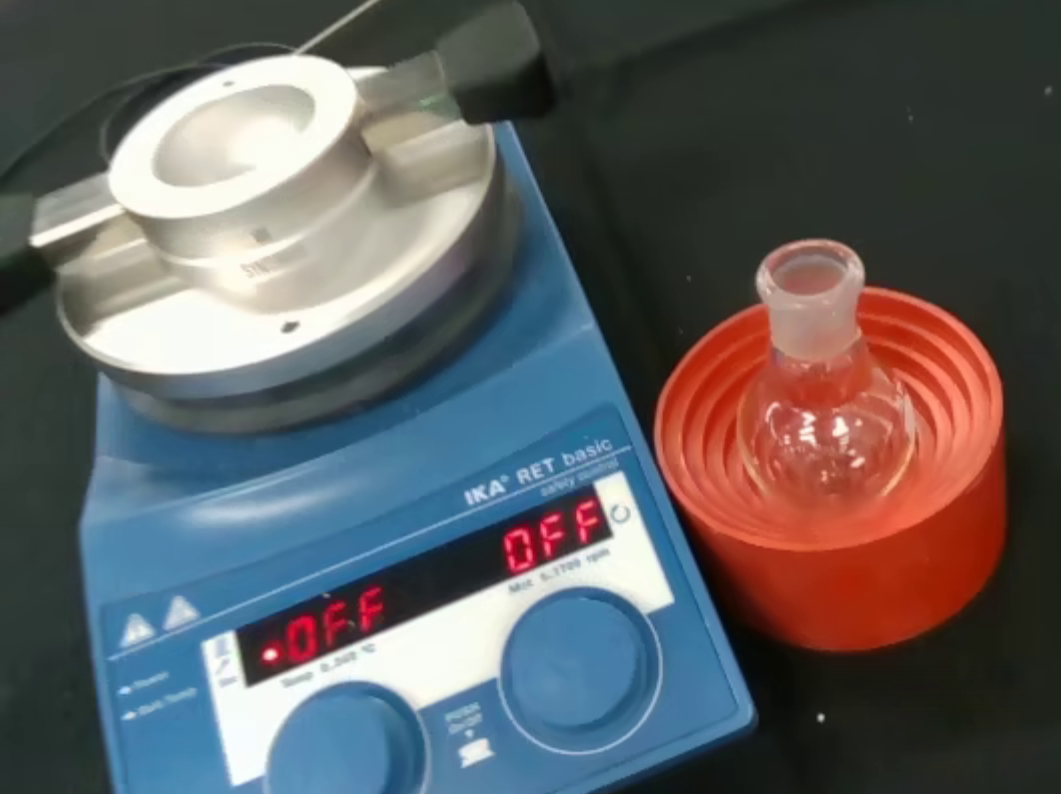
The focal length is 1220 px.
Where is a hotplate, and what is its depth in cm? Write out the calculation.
Pixel: (341, 491)
Edges: (84, 565), (609, 353)
Size in the image = sqrt((609 - 84)^2 + (565 - 353)^2) = 566 px
Real size: about 15.7 cm
Depth = focal length * real size / size in the image = 1220 * 15.7 / 566 = 33.8 cm
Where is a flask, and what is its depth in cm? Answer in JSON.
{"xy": [819, 413], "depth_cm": 32.1}
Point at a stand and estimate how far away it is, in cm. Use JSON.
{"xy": [841, 499], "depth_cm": 33.1}
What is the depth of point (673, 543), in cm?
31.8
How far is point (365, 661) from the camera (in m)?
0.316
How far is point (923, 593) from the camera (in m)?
0.320
